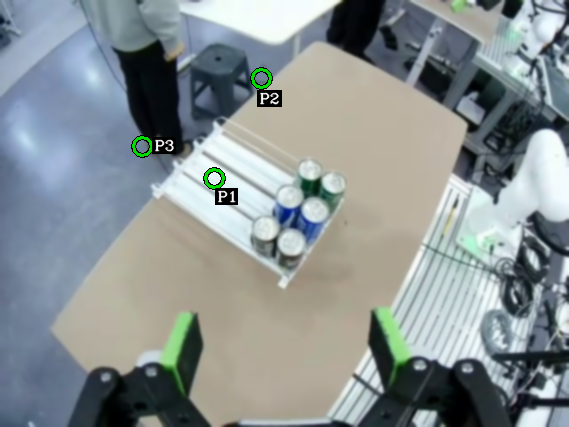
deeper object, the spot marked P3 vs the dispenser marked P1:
spot marked P3
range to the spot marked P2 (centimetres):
216.8
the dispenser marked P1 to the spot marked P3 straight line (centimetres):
134.4
